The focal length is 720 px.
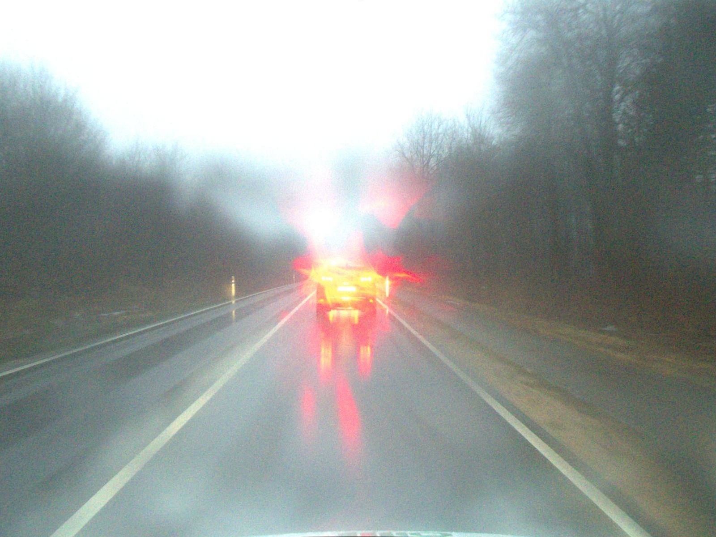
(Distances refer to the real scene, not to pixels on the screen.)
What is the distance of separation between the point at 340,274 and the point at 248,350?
799 cm

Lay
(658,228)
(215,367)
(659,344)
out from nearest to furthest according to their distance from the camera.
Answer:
(215,367), (659,344), (658,228)

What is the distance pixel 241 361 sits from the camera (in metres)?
11.3

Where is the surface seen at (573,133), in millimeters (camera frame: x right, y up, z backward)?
(7558, 4514, -25285)

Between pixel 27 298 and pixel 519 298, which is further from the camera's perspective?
pixel 519 298

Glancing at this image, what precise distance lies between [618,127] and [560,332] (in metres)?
8.29

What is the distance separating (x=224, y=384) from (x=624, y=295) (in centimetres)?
1601

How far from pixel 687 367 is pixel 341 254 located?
977cm

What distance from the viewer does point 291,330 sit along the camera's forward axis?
19634 millimetres

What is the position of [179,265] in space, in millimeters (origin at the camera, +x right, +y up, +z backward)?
(-11514, 194, -46556)

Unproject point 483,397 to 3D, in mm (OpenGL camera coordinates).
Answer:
(1534, -1497, -8802)

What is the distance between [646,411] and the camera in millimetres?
8113

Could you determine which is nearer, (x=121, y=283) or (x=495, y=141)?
(x=495, y=141)

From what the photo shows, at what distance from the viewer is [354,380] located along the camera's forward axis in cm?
1972

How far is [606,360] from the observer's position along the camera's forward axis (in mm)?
14374

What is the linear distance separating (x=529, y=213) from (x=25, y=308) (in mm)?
23575

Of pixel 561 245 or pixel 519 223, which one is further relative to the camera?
pixel 519 223

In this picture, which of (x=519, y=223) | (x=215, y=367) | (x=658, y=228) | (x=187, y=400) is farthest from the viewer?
(x=519, y=223)

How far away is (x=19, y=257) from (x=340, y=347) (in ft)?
97.0

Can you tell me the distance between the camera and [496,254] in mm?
44458

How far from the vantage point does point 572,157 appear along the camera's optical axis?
26.4m

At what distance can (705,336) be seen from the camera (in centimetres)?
1766

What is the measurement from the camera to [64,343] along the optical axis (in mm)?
15028
